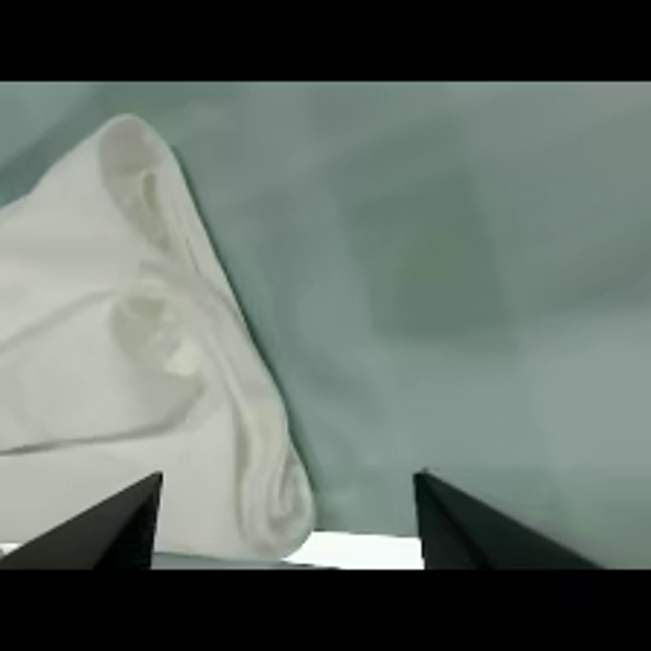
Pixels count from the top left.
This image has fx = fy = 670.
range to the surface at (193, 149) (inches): 9
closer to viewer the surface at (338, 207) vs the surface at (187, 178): surface at (338, 207)
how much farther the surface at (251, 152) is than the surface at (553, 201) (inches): 2
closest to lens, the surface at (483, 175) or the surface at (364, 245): surface at (483, 175)
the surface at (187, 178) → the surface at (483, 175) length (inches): 4
